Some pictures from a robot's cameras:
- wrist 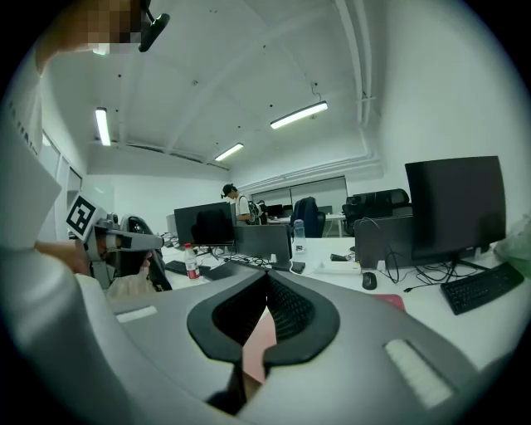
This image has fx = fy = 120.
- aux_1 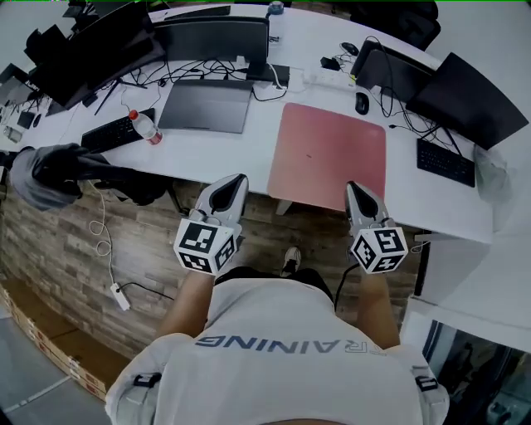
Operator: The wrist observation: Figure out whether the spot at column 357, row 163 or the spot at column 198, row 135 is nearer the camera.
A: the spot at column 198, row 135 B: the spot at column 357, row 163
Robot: B
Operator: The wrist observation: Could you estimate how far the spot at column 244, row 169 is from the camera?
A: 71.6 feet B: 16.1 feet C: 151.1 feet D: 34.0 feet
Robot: B
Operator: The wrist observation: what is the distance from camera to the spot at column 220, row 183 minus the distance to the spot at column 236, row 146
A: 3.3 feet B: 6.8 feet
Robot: B
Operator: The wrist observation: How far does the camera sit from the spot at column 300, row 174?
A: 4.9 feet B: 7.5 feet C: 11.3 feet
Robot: C
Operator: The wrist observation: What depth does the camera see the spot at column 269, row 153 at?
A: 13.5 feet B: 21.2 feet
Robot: A
